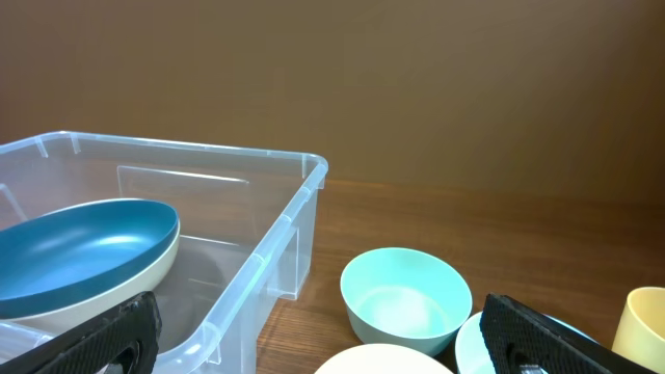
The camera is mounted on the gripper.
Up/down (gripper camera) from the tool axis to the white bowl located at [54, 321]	down
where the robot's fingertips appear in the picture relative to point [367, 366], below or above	above
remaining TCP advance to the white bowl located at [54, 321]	11.9 cm
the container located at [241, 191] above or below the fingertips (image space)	above
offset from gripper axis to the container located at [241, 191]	left 10.8 cm, then down 10.4 cm
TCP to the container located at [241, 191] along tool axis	29.4 cm
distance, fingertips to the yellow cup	26.9 cm
